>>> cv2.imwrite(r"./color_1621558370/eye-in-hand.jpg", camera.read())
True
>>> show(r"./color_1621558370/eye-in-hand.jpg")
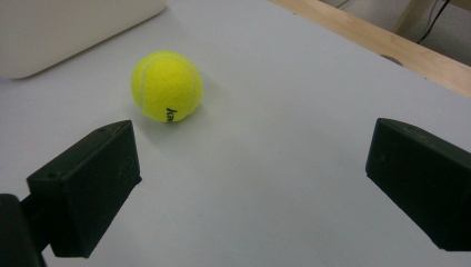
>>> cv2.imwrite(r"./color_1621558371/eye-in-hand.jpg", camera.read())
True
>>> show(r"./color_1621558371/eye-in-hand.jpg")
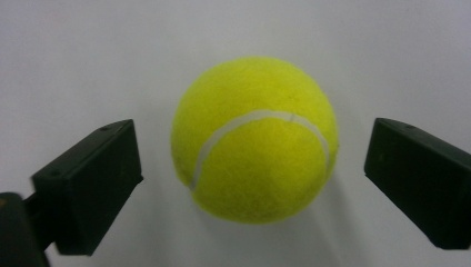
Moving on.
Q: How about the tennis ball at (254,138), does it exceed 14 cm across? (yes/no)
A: No.
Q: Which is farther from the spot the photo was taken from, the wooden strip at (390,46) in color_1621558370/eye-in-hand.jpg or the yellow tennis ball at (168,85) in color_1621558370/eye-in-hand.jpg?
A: The wooden strip.
